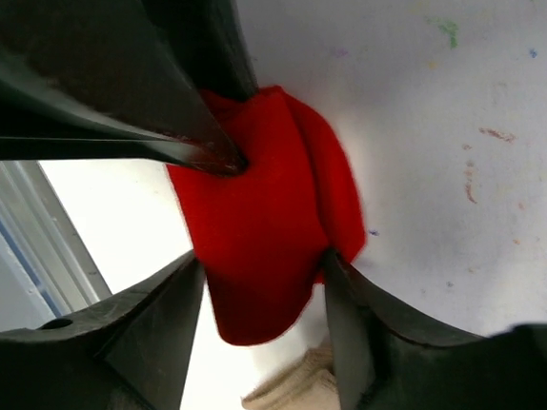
Depth estimate for pixel (512, 180), please.
Around 10.7 cm
From the camera, how far is pixel (266, 111)?
Around 11.4 cm
From where this photo was taken, how far away is the red sock at (269, 223)?
Around 12.3 cm
Is pixel (266, 60) nearer to the point the photo was taken from than pixel (211, 388)?
Yes
